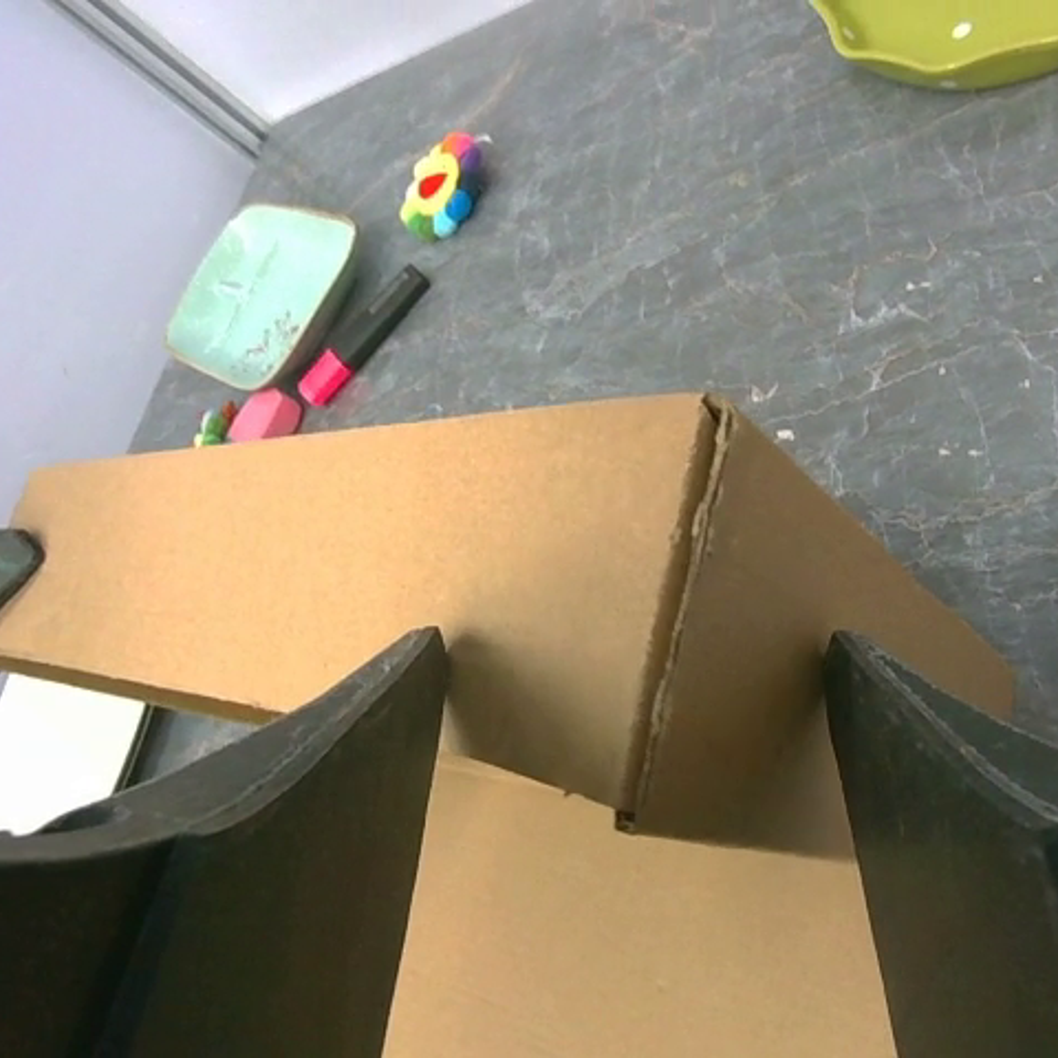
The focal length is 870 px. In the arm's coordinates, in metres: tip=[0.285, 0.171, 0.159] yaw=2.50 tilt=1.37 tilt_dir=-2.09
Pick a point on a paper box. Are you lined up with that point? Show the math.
Paper box: at (633, 571)
Going straight down, the gripper lands at: (639, 651)
Gap right in the image ≈ 0.016 m
Gap up in the image ≈ 0.001 m
Image right, in the arm's axes = (cos(yaw), sin(yaw)) = (cos(2.50), sin(2.50)) = (-0.801, 0.598)
Image up, in the arm's axes = (-sin(yaw), cos(yaw)) = (-0.598, -0.801)
Move = gap right · image right + gap up · image up = 0.016 · (-0.801, 0.598) + 0.001 · (-0.598, -0.801) = (-0.013, 0.009) m
Goal = tip + move = (0.285, 0.171) + (-0.013, 0.009) = (0.272, 0.180) m
Length of the move = √((-0.013)² + 0.009²) = 0.016 m
Lined up (within 0.02 m)? 0.016 < 0.02, so yes
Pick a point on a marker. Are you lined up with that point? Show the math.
Marker: at (369, 329)
Going straight down, the gripper lands at: (639, 651)
Gap right in the image ≈ -0.286 m
Gap up in the image ≈ 0.302 m
Image right, in the arm's axes = (cos(yaw), sin(yaw)) = (cos(2.50), sin(2.50)) = (-0.801, 0.598)
Image up, in the arm's axes = (-sin(yaw), cos(yaw)) = (-0.598, -0.801)
Move = gap right · image right + gap up · image up = -0.286 · (-0.801, 0.598) + 0.302 · (-0.598, -0.801) = (0.048, -0.413) m
Goal = tip + move = (0.285, 0.171) + (0.048, -0.413) = (0.333, -0.242) m
Length of the move = √(0.048² + (-0.413)²) = 0.416 m
Lined up (within 0.02 m)? 0.416 ≥ 0.02, so no
